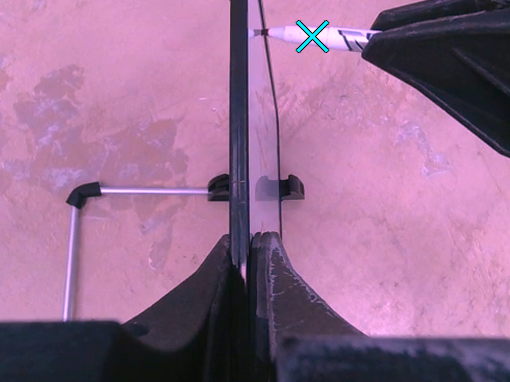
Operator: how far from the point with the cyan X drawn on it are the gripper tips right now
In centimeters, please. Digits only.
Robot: 10
